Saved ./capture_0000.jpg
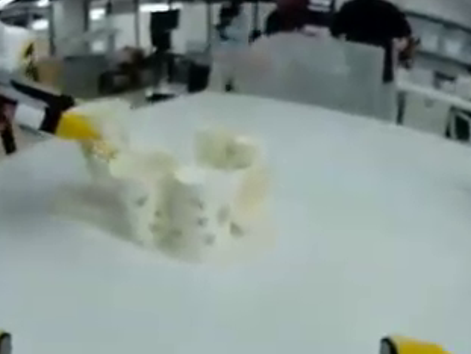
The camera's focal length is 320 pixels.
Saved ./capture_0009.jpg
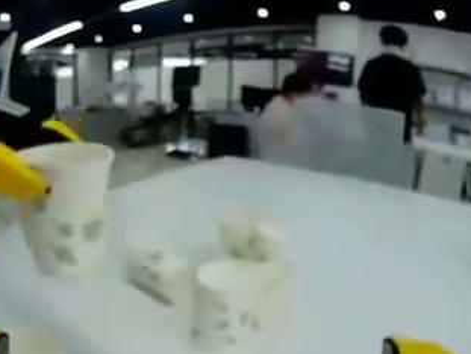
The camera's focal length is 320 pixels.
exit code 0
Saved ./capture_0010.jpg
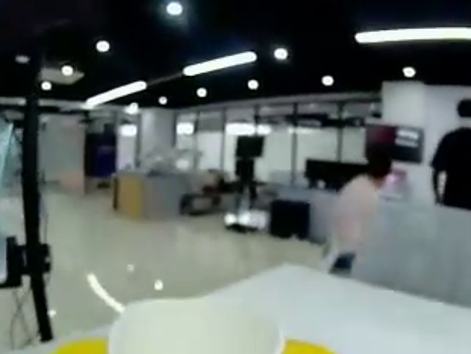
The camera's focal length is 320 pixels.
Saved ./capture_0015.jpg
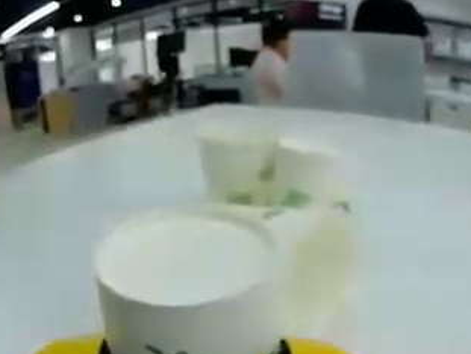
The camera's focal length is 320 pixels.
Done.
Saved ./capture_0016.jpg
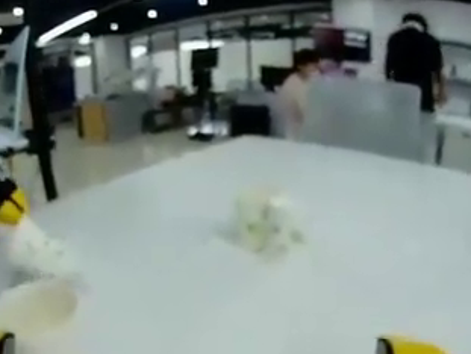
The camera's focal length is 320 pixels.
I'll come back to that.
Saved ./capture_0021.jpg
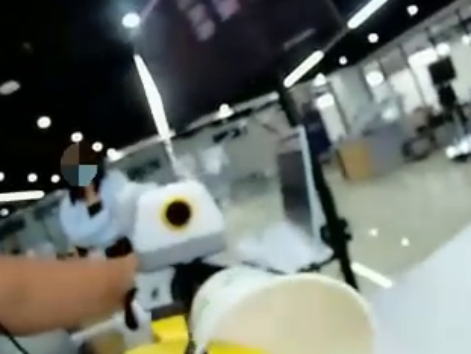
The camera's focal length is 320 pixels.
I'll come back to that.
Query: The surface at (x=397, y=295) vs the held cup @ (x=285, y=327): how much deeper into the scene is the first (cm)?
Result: 49.7 cm.
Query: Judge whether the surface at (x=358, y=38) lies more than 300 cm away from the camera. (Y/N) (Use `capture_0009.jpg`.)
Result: Y.
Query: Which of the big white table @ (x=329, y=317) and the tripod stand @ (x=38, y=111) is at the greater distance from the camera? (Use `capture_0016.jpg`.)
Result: The tripod stand.
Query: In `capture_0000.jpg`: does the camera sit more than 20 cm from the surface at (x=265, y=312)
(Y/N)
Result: Y.
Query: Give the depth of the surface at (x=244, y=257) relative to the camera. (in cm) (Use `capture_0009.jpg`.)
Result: 42.3 cm.
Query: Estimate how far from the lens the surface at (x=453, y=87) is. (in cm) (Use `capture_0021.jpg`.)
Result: 379.7 cm.
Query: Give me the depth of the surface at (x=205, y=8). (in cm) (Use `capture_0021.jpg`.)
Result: 63.3 cm.
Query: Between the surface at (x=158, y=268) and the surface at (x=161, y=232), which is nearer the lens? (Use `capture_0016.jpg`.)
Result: The surface at (x=158, y=268).
